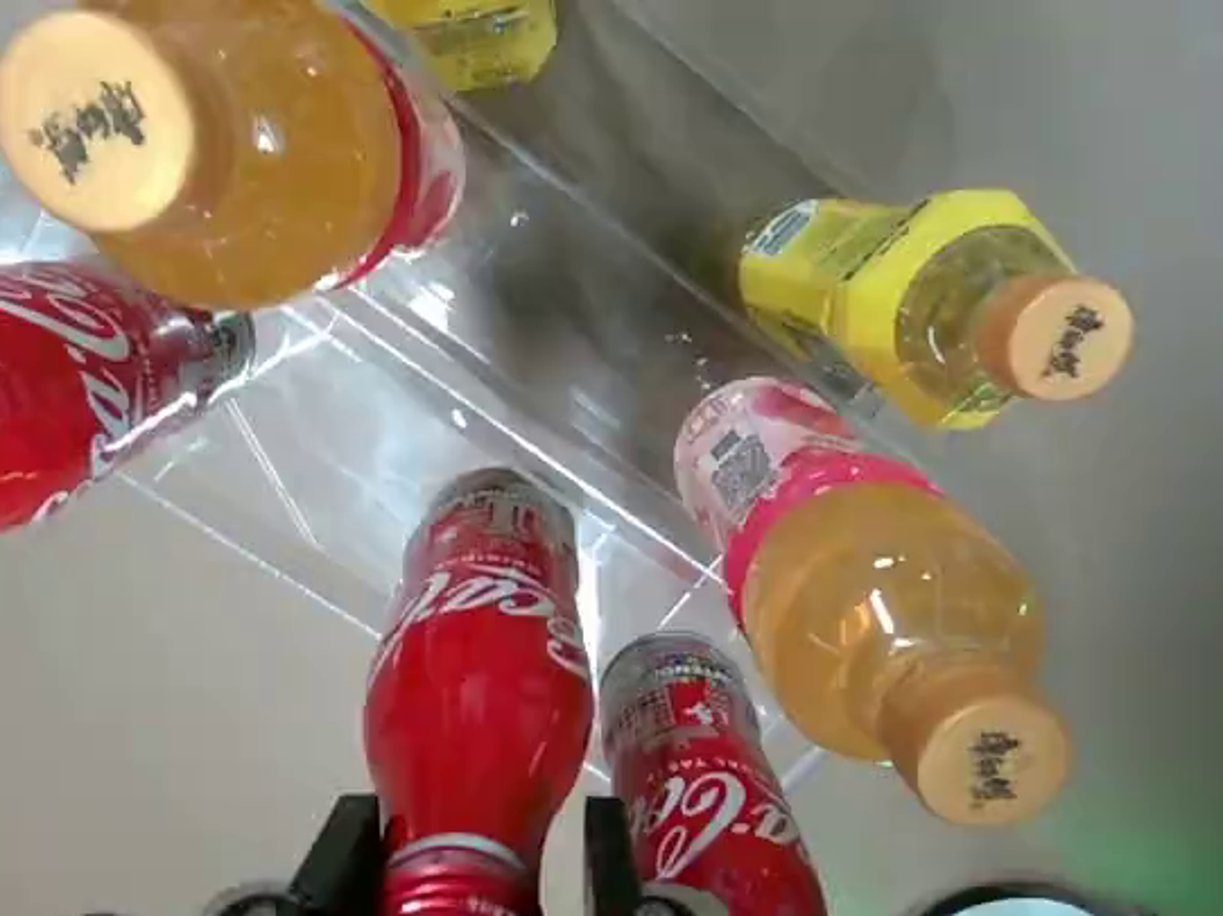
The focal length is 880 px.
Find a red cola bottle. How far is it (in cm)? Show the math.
Position in the image: (480, 700)
Opposite edges: (366, 748), (574, 781)
Span in pixels = sqrt((574 - 366)**2 + (781 - 748)**2) = 211 px
Real span ~ 4.1 cm
Distance from the camera = focal length * real span / span in pixels = 880 * 4.1 / 211 = 17.1 cm
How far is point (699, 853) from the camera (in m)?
0.212
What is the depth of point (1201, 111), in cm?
38.2
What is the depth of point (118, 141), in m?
0.123
